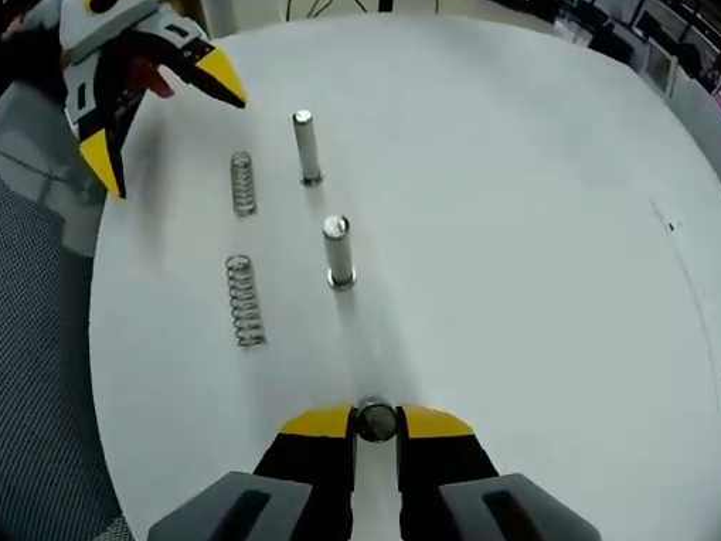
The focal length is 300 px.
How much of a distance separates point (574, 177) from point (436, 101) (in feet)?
0.501

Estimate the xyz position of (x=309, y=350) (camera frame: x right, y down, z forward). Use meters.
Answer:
(-0.028, 0.044, 0.158)

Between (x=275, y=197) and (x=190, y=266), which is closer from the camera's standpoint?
(x=190, y=266)

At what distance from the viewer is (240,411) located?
143 mm

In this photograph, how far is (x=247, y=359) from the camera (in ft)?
0.509

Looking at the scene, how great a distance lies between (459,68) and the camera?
289 millimetres

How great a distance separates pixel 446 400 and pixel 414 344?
0.036 m

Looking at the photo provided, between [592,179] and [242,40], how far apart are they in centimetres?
49.5

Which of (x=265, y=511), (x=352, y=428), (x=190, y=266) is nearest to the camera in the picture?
(x=265, y=511)

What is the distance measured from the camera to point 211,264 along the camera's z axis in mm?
179

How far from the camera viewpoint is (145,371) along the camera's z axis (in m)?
0.147

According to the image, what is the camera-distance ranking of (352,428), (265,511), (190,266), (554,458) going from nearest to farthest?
(265,511) → (352,428) → (554,458) → (190,266)

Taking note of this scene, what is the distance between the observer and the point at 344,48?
11.86 inches

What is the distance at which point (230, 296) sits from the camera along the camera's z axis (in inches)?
6.69

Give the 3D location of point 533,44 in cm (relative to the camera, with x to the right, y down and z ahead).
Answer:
(32.0, -42.8, 37.0)

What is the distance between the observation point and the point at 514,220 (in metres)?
0.197

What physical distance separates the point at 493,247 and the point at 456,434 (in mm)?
140

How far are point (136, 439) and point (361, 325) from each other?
0.168 meters

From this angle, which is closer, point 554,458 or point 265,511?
point 265,511

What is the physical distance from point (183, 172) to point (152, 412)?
18.8 cm

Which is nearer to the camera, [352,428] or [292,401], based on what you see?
[352,428]

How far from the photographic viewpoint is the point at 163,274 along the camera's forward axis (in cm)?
17.5

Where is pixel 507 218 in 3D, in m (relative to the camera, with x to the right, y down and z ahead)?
(0.107, -0.038, 0.197)
